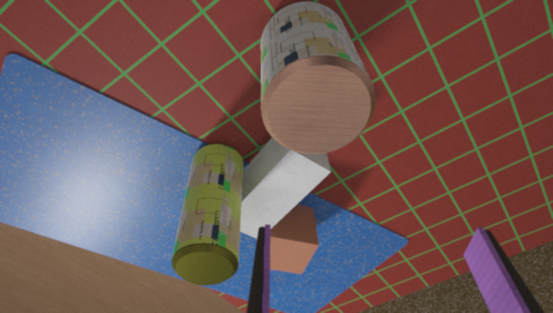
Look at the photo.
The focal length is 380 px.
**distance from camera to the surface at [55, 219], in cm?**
45.3 centimetres

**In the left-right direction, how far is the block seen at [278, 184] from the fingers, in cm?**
left 3.2 centimetres

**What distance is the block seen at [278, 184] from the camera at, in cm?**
36.5 centimetres

